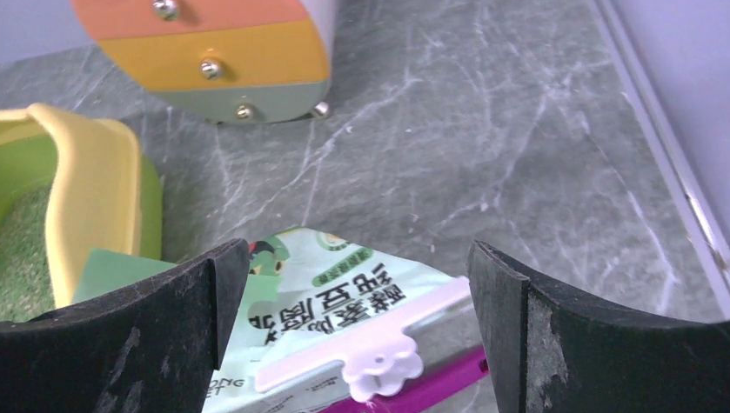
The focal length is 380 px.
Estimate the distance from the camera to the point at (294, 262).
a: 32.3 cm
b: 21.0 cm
a
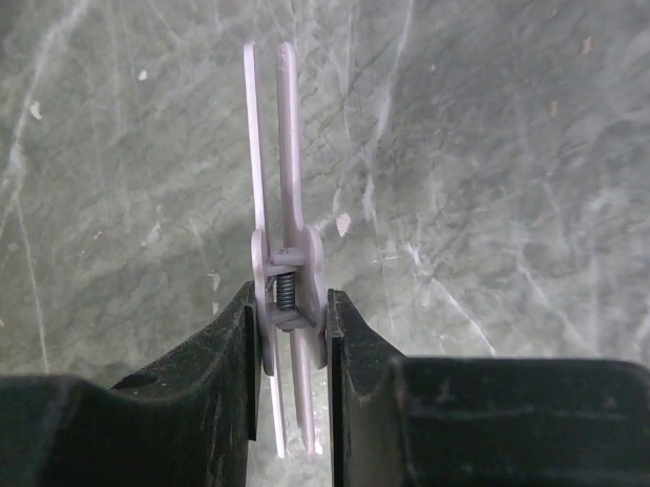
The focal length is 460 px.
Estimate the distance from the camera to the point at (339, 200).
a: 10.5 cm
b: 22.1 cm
b
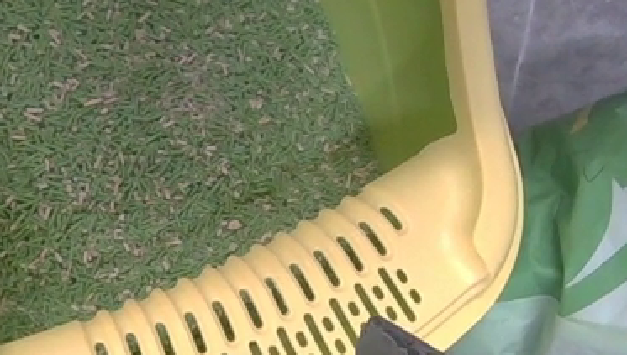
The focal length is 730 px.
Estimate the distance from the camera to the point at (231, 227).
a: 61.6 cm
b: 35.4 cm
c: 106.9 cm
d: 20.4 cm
b
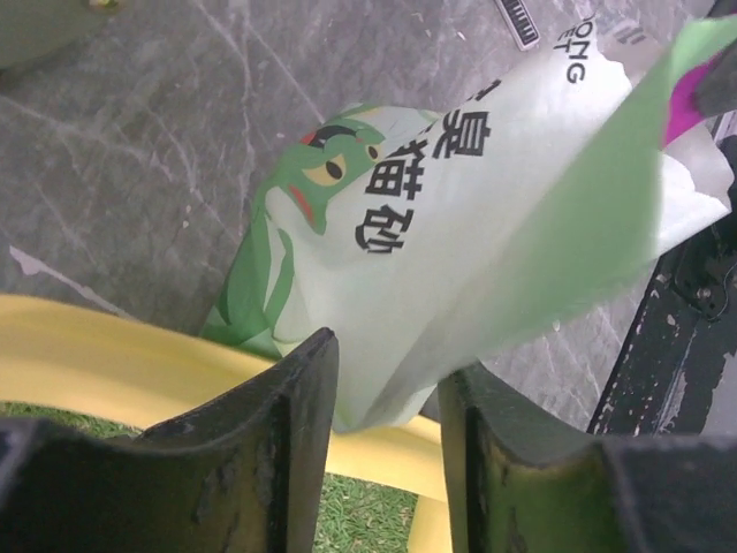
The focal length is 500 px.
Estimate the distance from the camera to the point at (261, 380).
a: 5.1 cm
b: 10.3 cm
b
